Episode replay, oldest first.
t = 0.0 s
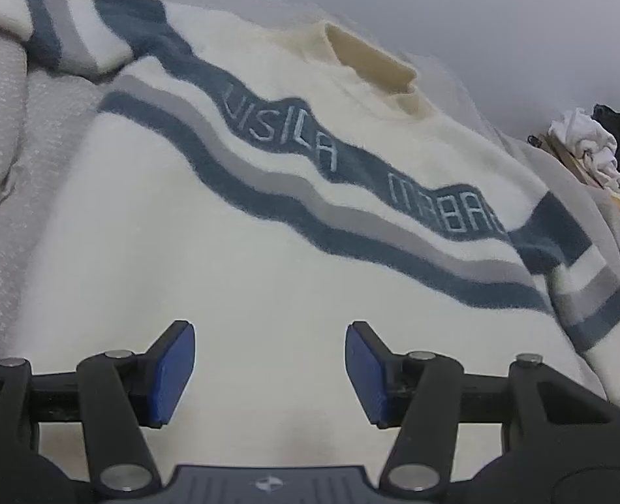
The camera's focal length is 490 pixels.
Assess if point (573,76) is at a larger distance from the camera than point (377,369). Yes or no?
yes
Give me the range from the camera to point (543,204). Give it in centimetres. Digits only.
59.9
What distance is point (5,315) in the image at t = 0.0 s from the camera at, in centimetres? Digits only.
19.2
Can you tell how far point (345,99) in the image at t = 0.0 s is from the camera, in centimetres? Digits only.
51.1
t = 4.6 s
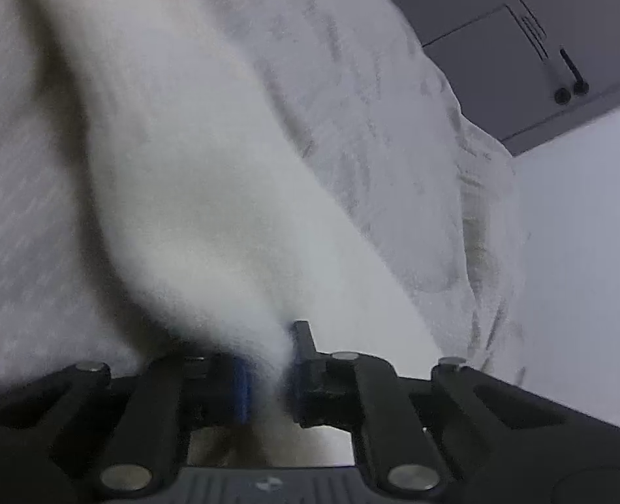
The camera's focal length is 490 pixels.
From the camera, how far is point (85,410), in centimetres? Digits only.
7.4
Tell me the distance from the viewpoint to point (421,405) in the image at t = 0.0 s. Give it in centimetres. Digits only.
8.3
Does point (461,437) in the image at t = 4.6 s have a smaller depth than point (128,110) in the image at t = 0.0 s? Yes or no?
yes
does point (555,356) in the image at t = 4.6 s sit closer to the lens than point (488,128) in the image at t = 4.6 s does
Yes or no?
yes
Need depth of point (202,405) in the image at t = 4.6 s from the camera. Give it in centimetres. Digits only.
9.1
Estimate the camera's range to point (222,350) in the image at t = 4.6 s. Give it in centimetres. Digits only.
10.6
